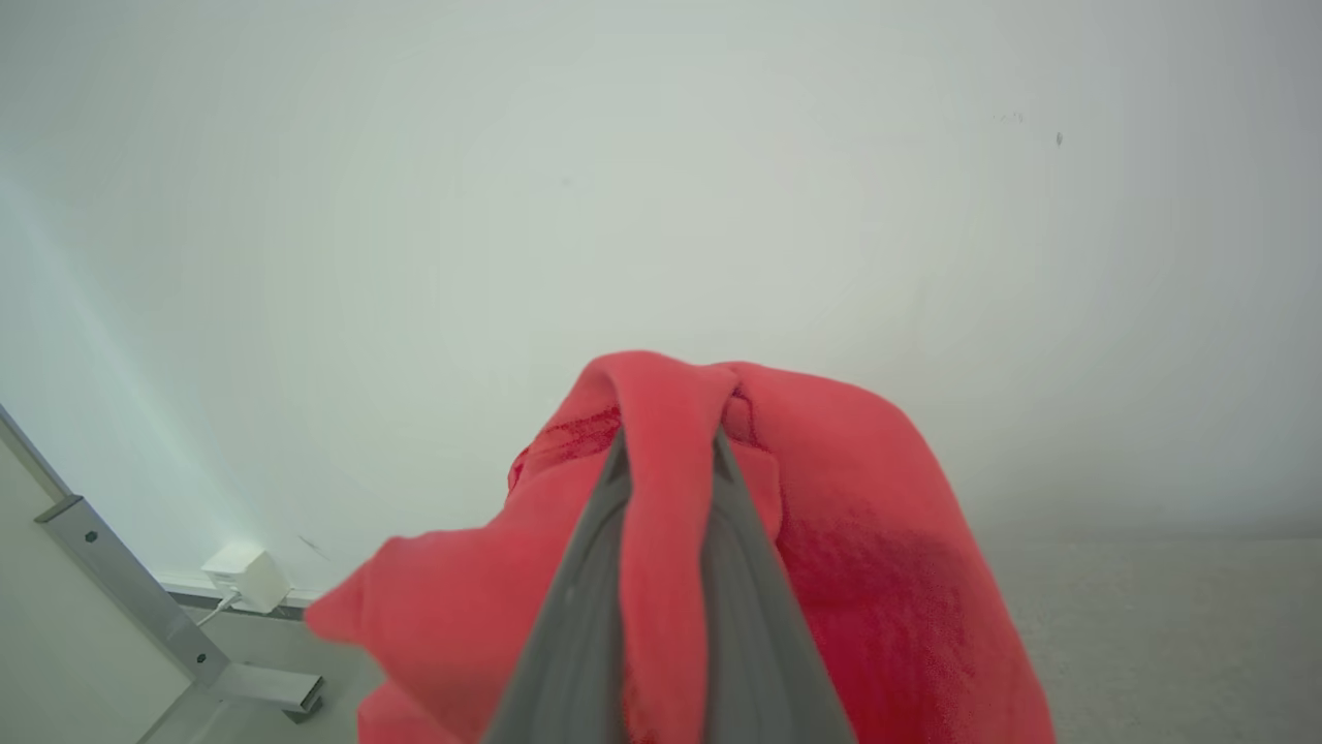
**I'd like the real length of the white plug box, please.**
Probably 0.115 meters.

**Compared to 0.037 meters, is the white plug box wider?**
yes

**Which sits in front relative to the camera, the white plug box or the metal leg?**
The metal leg, I think.

